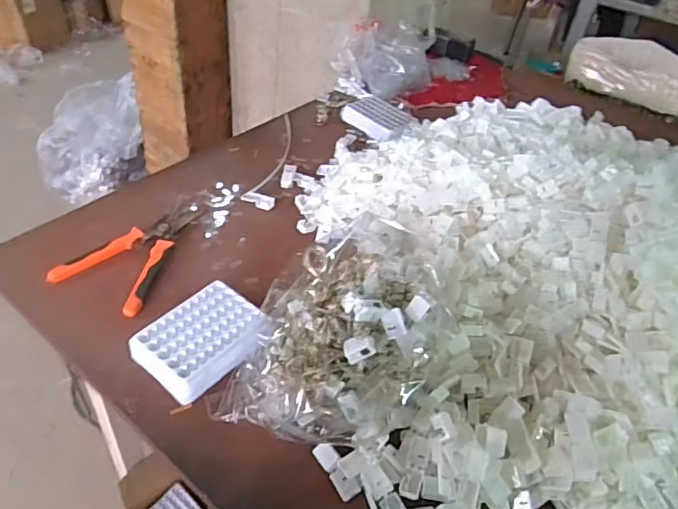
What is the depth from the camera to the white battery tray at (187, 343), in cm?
57.4
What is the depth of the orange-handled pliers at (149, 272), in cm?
69.3
